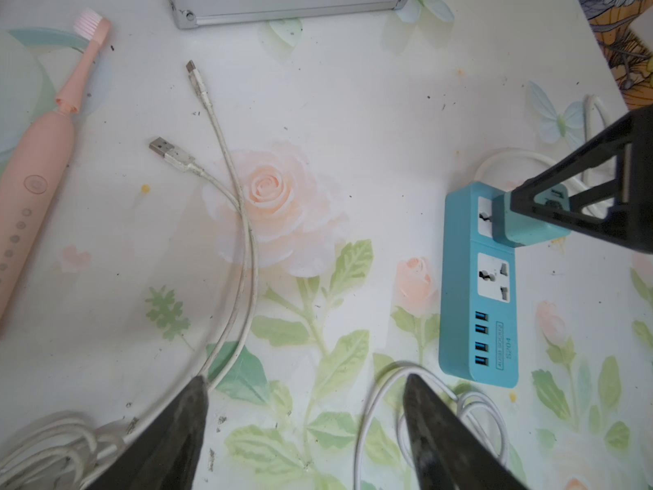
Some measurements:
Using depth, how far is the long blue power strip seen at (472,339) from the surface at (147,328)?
23.8 centimetres

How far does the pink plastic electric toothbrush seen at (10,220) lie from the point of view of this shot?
14.7 centimetres

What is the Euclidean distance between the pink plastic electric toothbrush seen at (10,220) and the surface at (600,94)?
67.9 centimetres

